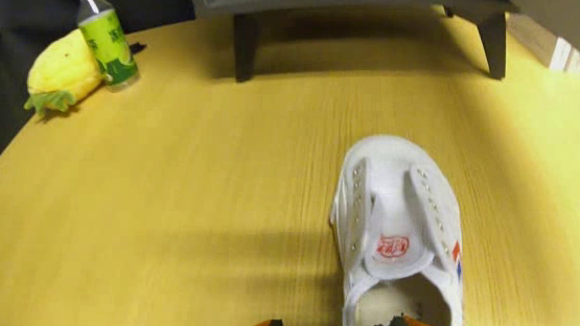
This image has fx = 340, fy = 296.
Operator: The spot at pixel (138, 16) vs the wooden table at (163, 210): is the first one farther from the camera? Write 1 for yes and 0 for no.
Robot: 1
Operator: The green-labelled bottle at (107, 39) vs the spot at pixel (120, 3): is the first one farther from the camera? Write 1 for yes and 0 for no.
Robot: 0
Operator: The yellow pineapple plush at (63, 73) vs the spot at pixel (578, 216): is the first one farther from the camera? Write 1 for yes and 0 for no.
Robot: 1
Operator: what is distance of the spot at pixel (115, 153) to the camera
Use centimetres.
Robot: That's 38.4cm.
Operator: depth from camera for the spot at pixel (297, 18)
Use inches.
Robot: About 21.7in.
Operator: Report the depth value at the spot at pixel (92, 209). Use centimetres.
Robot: Looks like 32.4cm.
